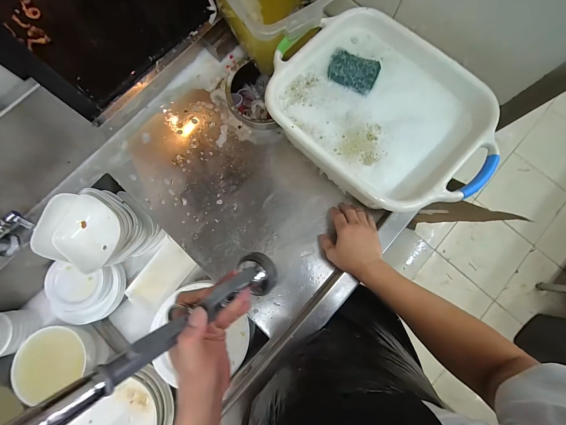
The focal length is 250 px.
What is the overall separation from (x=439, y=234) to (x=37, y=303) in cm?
165.3

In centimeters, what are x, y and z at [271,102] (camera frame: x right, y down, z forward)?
(-2.1, -20.7, 47.0)

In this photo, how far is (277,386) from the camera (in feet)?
1.258

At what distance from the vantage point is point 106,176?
2.042 feet

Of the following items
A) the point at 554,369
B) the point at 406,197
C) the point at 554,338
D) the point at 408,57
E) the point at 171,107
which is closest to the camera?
the point at 554,369

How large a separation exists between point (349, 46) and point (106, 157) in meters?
0.622

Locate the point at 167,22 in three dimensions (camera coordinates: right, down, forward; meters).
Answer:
(-0.273, -0.449, 0.593)

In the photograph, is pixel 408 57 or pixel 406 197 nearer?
pixel 406 197

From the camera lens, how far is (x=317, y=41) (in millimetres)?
508

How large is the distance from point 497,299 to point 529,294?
0.195m

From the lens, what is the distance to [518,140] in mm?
1350

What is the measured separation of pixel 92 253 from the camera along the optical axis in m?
0.573

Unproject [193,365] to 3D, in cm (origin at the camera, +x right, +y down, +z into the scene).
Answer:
(-9.4, 16.1, 26.5)

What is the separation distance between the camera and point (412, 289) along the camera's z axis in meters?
0.423

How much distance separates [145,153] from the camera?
2.045 feet

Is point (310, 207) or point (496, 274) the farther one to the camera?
point (496, 274)

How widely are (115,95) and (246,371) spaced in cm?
69.8

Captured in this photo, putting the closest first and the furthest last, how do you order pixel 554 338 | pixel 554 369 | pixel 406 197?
1. pixel 554 369
2. pixel 406 197
3. pixel 554 338

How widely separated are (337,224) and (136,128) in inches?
21.71

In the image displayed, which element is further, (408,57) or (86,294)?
(86,294)

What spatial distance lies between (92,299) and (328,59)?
841 millimetres

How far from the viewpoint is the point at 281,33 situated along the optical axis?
0.492 meters

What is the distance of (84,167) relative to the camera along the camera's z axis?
620 mm
